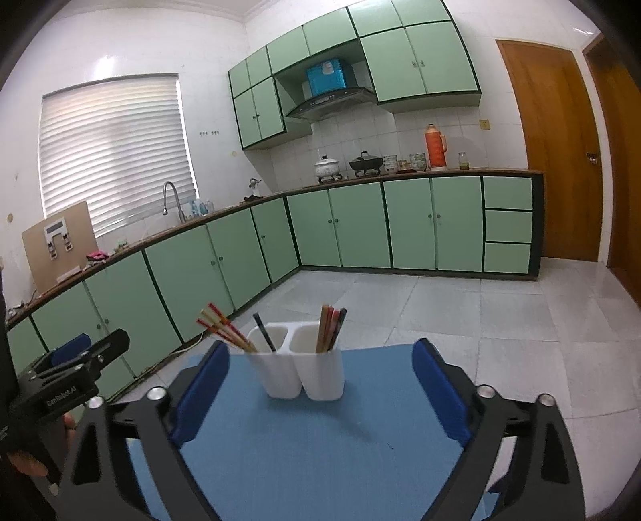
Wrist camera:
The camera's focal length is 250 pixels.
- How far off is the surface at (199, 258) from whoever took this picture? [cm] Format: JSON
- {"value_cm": 153.2}
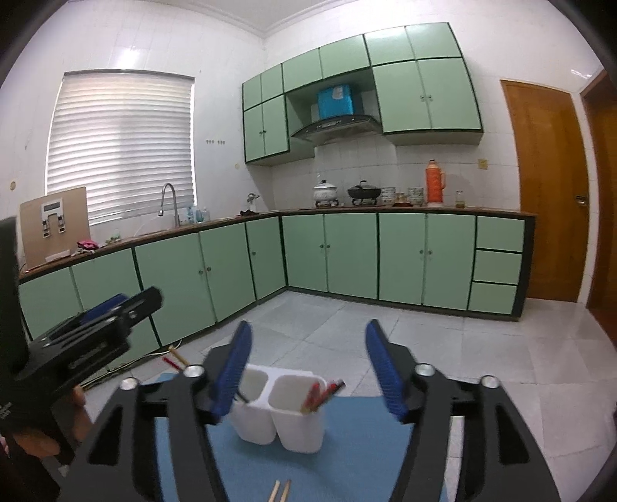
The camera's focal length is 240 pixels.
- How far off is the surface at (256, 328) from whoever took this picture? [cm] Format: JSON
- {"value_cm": 168.1}
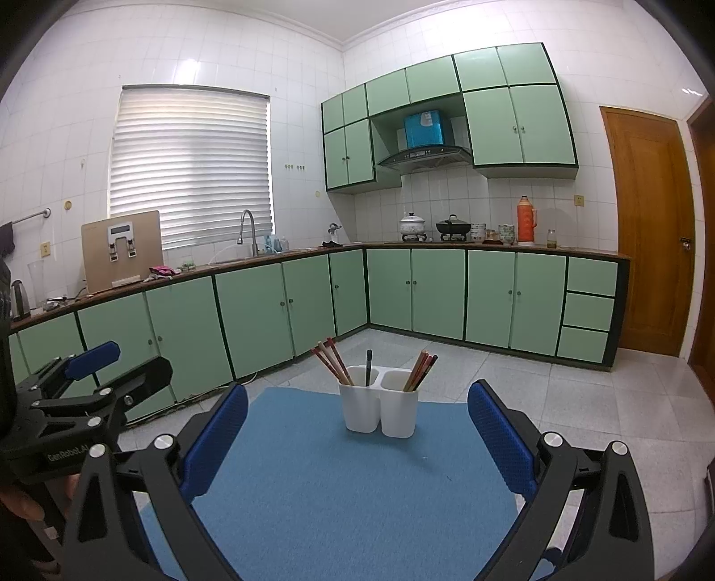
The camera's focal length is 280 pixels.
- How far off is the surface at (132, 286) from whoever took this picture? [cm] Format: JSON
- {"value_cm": 111.4}
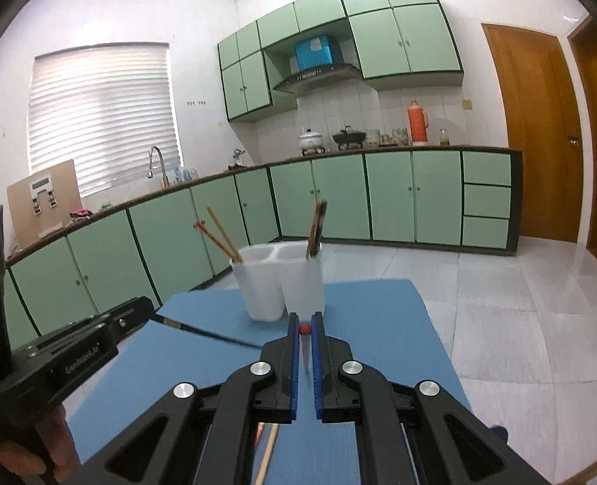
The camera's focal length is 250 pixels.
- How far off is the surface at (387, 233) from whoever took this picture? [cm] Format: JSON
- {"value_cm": 189.7}
